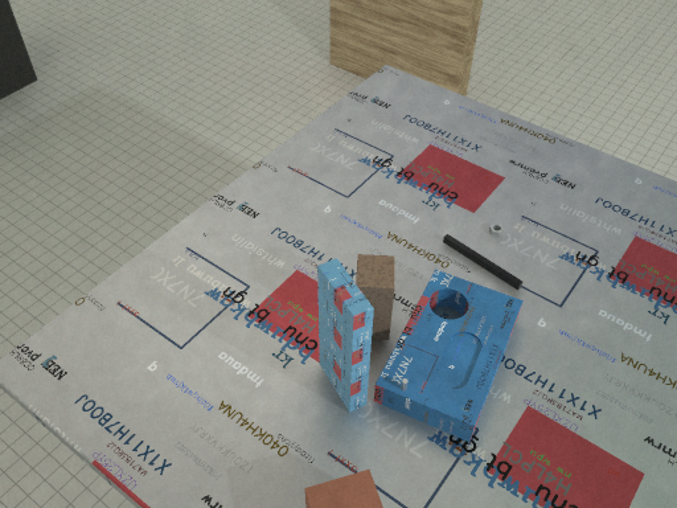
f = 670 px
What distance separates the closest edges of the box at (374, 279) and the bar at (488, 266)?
15.7cm

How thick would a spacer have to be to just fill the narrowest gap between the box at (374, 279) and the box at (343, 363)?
3.9cm

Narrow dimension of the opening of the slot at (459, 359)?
4.0cm

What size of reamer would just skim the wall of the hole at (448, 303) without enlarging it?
5.3cm

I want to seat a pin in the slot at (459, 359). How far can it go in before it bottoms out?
0.4cm

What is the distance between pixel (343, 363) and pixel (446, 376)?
13.9cm

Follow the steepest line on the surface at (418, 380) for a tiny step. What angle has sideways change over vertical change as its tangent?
90°

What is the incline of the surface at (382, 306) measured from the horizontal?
90°

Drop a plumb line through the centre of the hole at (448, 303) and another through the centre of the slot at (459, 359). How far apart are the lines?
8.9cm

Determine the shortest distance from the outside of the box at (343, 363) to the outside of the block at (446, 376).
1.0cm

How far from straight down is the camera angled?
43°

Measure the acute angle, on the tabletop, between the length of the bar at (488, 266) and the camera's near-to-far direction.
47°

